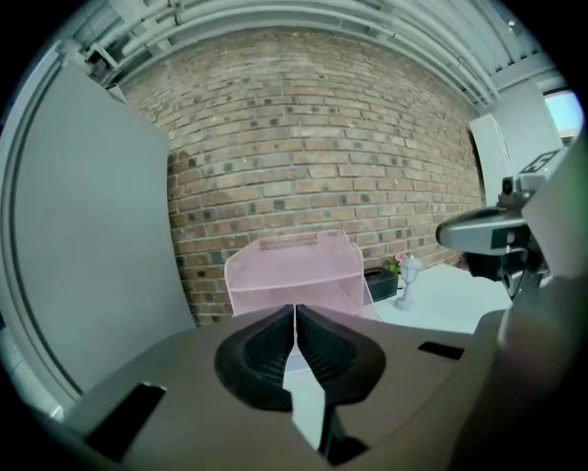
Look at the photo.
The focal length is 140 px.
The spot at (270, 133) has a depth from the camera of 0.475 meters.
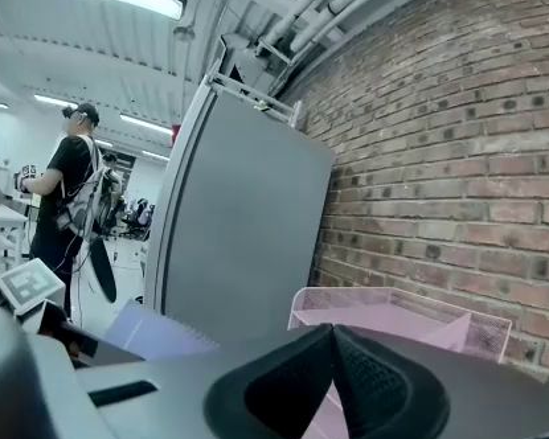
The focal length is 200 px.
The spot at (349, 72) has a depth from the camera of 0.943 meters.
